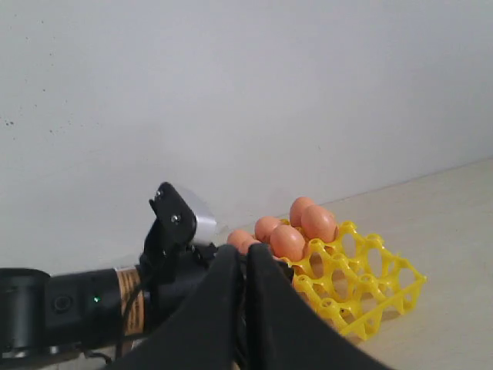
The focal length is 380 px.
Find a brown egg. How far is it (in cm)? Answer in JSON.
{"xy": [286, 240], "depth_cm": 44.1}
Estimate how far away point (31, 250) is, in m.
0.730
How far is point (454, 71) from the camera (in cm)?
54.2
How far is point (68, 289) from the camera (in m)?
0.271
